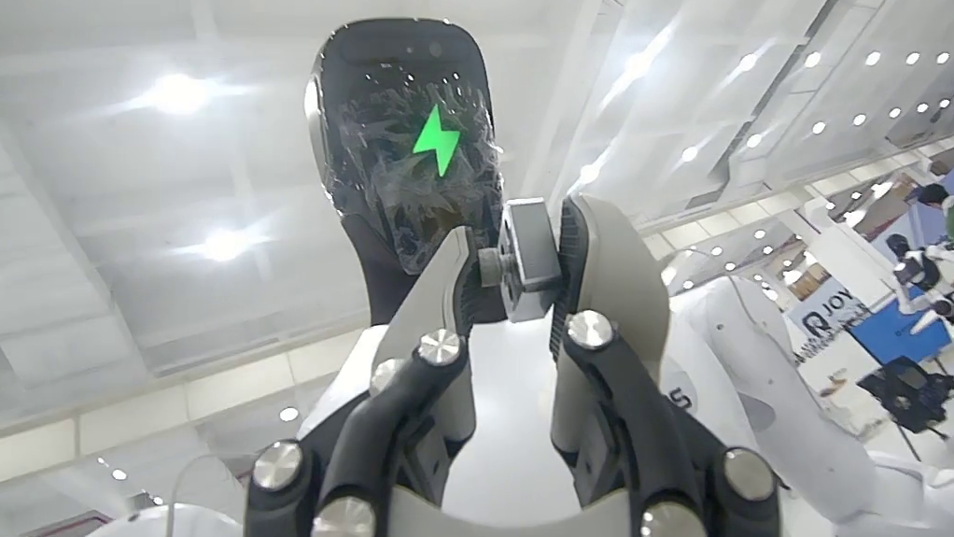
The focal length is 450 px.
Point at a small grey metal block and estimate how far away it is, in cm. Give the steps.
Position in the image: (532, 267)
Edges: (519, 199), (536, 318)
Size in the image = √((536 − 519)² + (318 − 199)²) = 120 px
True size ≈ 3.3 cm
Distance from the camera = focal length × true size ÷ size in the image = 450 × 3.3 ÷ 120 = 12.4 cm
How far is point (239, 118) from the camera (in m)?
3.575
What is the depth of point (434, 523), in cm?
6.0
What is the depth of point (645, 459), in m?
0.067
